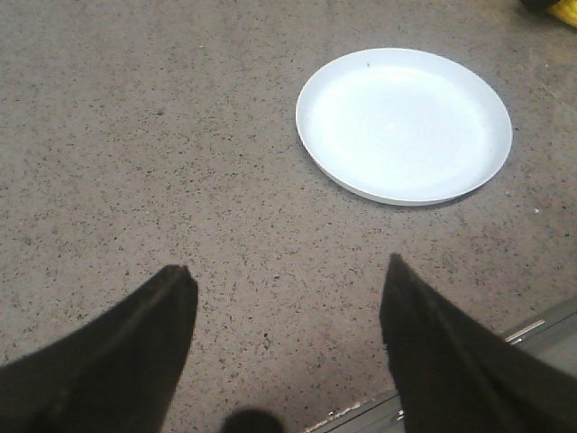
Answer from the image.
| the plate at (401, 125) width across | 181 mm |
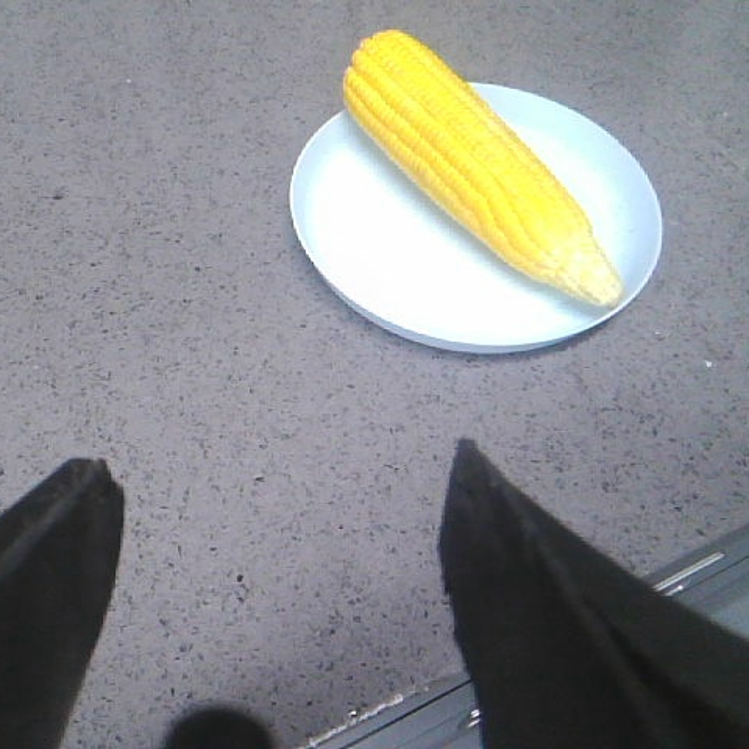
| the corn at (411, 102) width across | 46 mm |
